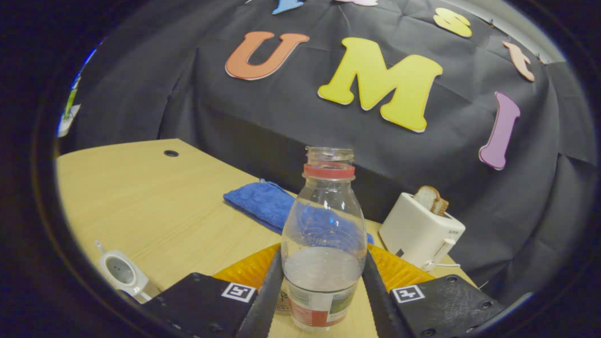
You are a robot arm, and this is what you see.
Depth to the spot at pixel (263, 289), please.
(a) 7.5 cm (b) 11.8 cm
(a)
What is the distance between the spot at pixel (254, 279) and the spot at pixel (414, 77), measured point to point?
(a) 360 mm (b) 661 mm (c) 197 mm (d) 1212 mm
(b)
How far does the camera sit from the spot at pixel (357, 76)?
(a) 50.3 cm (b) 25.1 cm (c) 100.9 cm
(a)
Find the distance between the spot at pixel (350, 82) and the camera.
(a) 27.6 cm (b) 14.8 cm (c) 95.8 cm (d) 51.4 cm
(d)
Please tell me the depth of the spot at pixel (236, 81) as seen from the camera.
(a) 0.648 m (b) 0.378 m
(a)
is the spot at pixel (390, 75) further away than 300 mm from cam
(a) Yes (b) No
(a)
